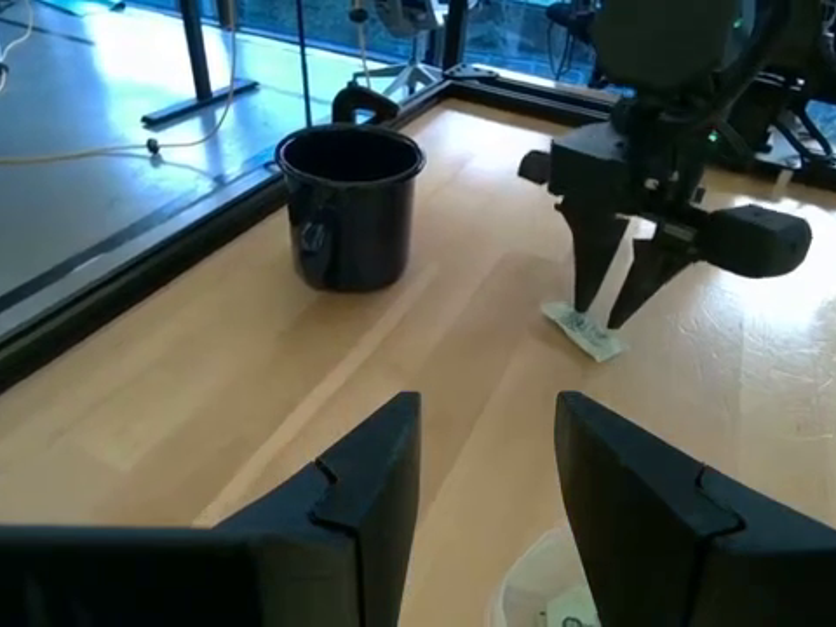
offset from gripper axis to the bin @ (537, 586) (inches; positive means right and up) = (+1.7, -5.7)
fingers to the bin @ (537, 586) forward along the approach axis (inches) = 4.0
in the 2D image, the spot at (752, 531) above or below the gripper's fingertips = below
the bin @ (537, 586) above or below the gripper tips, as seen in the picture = below
